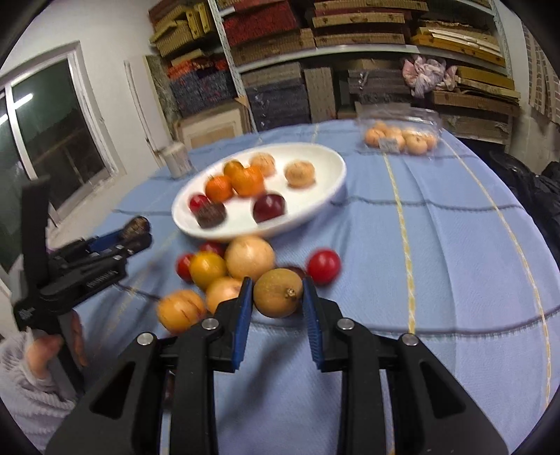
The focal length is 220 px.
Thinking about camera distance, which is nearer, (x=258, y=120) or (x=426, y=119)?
(x=426, y=119)

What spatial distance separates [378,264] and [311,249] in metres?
0.070

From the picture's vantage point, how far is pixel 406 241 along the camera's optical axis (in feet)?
0.625

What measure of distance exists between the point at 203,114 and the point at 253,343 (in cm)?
157.0

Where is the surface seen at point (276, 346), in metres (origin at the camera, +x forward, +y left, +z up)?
(0.149, 0.000, -0.089)

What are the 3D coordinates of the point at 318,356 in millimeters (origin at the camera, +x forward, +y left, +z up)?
(66, -15, -45)

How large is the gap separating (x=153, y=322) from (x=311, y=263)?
6.94 inches

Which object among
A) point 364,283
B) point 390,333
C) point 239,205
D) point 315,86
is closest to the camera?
point 390,333

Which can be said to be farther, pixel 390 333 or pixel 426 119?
pixel 426 119

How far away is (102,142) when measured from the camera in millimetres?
1010

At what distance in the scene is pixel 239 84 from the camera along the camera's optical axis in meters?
1.178

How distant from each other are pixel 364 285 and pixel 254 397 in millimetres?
127

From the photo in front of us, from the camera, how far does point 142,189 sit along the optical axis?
524 mm

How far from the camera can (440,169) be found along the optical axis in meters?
0.269

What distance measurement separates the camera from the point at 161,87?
4.091 ft

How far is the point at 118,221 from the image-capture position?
407 mm

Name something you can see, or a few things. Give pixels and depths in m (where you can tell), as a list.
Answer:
- small tan-brown round fruit [278, 292]: 0.122 m
- dark window [52, 133]

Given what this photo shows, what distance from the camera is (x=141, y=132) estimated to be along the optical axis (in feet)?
3.997
